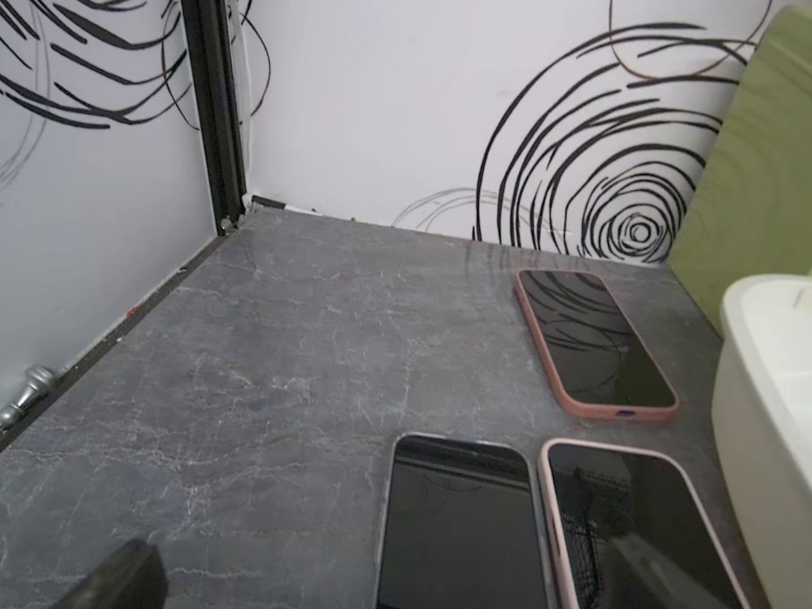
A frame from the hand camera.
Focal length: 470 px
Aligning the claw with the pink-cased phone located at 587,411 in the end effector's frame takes 12.8 centimeters to the right and 10.4 centimeters down.
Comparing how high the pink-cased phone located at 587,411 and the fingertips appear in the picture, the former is higher.
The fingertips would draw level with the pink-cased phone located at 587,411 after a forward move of 16.4 centimeters.
